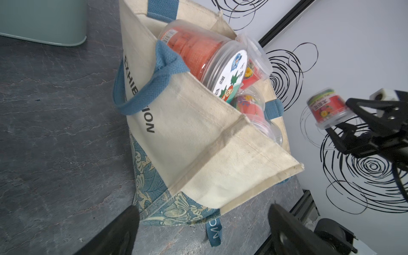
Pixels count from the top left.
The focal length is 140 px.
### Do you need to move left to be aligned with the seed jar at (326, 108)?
No.

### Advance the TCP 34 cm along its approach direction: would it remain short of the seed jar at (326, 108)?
No.

